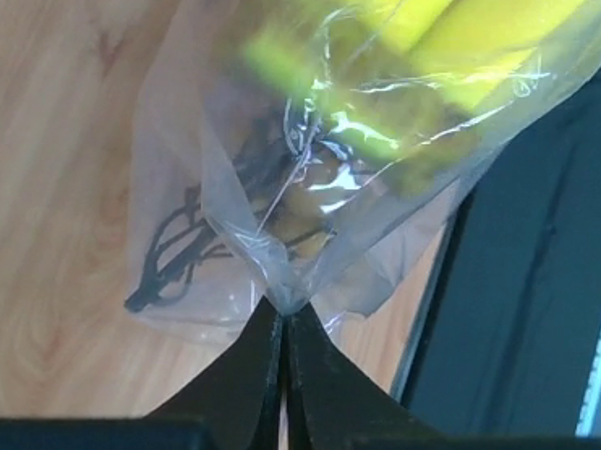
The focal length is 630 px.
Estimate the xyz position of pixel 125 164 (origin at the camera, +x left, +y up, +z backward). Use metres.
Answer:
(0.082, 0.028, -0.294)

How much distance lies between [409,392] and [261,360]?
261mm

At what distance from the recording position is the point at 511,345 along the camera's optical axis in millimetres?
368

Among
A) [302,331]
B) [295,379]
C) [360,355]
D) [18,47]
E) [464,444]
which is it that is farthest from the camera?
[360,355]

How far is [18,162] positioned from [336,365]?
22.5 cm

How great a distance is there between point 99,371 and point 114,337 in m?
0.016

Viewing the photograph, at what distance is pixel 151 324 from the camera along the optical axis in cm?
29.4

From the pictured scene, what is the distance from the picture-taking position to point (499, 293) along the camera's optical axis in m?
0.368

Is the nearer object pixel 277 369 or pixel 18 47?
pixel 277 369

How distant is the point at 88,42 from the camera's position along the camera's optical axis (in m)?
0.291

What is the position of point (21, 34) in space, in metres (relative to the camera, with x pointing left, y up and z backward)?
(0.125, 0.085, -0.280)

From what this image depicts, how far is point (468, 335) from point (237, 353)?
279 millimetres

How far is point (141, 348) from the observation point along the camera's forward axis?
11.51 inches

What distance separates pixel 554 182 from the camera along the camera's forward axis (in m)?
0.388

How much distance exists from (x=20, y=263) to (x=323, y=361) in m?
0.215

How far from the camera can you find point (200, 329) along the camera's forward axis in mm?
300

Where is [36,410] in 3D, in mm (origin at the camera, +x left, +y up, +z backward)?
(116, -81, -273)

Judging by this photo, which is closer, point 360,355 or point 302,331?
point 302,331

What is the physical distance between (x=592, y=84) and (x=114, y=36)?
0.293 metres

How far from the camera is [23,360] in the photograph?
273mm

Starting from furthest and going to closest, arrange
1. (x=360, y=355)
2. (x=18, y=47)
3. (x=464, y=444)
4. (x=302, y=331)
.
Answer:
(x=360, y=355)
(x=18, y=47)
(x=302, y=331)
(x=464, y=444)

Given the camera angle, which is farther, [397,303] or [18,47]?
[397,303]

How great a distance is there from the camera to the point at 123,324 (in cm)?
29.0
